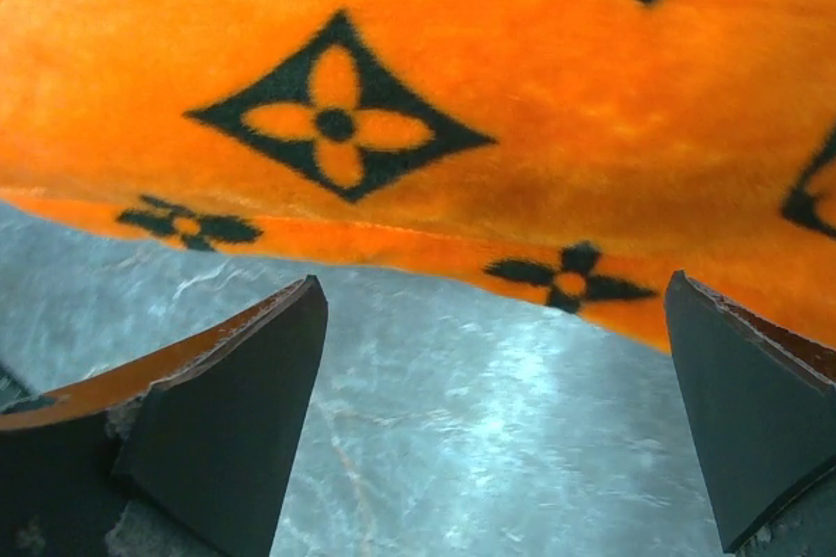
**Question:** How far is the pillowcase near (x=540, y=38) beyond where the jaws currently end, along the gripper axis?
Options: 75 mm | 49 mm
**Answer:** 49 mm

**Question:** Determine whether the pillowcase near (x=540, y=38) is positioned to the right of the gripper in the frame.
Options: No | Yes
**Answer:** Yes

